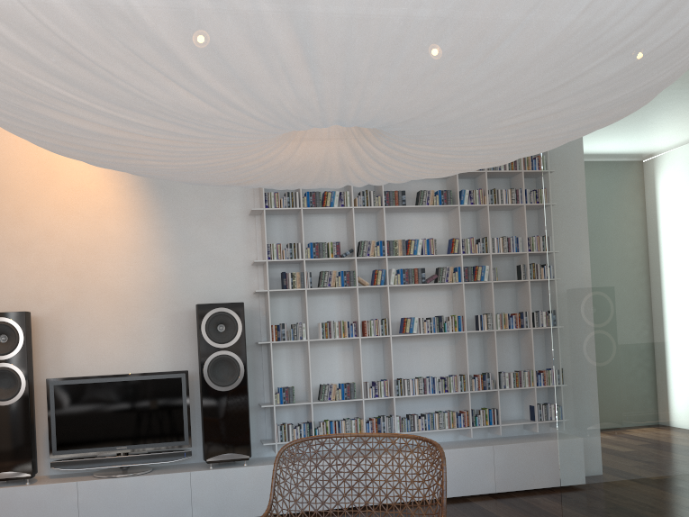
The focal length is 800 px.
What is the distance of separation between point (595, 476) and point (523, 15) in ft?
7.33

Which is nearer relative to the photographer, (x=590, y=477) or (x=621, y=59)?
(x=621, y=59)

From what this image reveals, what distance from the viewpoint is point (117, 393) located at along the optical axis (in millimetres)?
4818

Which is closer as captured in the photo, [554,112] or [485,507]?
[554,112]

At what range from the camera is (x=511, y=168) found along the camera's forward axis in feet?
17.9

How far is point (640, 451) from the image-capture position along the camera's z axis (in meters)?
2.59

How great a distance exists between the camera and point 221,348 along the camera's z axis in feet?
15.9

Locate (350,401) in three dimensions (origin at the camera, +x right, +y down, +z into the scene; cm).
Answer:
(4, 96, 528)

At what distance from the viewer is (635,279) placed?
2622 mm

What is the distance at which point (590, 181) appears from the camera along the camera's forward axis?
2912 mm

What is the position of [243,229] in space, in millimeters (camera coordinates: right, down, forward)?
(-660, -188, 5264)

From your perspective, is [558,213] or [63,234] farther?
[63,234]

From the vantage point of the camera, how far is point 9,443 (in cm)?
455

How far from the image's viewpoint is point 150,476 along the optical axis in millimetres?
4645

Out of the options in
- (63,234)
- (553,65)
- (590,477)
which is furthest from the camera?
(63,234)

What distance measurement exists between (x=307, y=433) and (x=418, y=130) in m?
3.79

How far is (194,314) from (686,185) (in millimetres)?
3471

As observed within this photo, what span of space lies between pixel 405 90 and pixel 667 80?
0.58 m

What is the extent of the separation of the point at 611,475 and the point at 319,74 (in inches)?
84.9

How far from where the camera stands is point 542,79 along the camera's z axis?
4.16 ft

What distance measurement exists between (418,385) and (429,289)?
70 centimetres

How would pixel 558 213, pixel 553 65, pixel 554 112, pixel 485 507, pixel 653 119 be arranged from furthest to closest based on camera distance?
pixel 485 507, pixel 558 213, pixel 653 119, pixel 554 112, pixel 553 65

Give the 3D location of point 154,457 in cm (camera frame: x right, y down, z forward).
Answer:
(-116, 121, 482)
